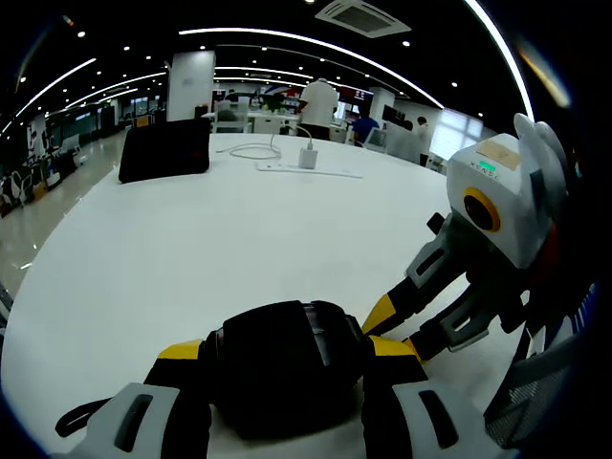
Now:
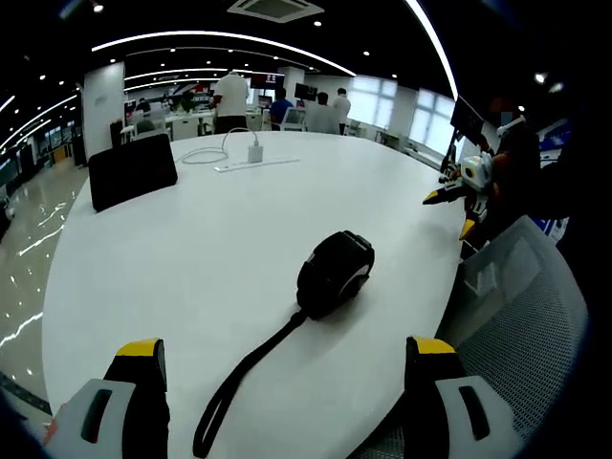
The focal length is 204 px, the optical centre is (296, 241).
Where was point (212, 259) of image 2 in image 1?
[172, 266]
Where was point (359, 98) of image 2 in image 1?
[445, 133]
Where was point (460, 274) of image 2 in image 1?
[508, 378]
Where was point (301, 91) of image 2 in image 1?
[390, 114]
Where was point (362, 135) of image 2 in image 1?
[443, 172]
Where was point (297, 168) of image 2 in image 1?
[352, 185]
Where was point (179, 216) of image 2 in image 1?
[180, 206]
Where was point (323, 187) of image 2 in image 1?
[373, 214]
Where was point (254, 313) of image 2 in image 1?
hidden
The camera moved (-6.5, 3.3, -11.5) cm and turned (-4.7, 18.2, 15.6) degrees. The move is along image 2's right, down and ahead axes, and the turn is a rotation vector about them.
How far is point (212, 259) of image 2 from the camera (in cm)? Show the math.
Match in image 1: (172, 266)
Lens distortion: too large to triangulate
Depth by eye ~ 26.1 cm
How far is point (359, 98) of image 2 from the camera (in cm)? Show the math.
Match in image 1: (445, 133)
Lens distortion: too large to triangulate
Depth by eye ~ 448.2 cm
